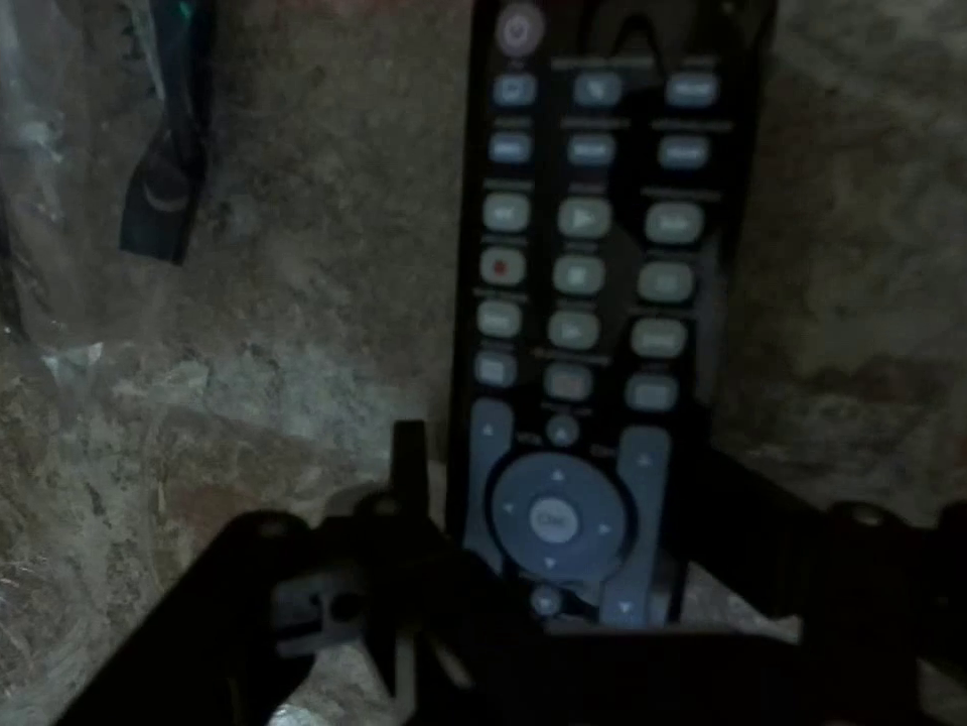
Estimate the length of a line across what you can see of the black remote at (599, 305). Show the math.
True size ≈ 4.6 cm
Endpoints: (457, 294), (722, 315)
Size in pixels = √((722 - 457)² + (315 - 294)²) = 266 px
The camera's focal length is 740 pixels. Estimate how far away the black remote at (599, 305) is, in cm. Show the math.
Distance from the camera = focal length · true size / size in pixels = 740 · 4.6 / 266 = 12.8 cm
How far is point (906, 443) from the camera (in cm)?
14.3
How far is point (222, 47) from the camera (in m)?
0.165
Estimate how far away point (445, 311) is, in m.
0.166
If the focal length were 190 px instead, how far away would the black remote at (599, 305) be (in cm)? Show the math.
Distance from the camera = focal length · true size / size in pixels = 190 · 4.6 / 266 = 3.3 cm
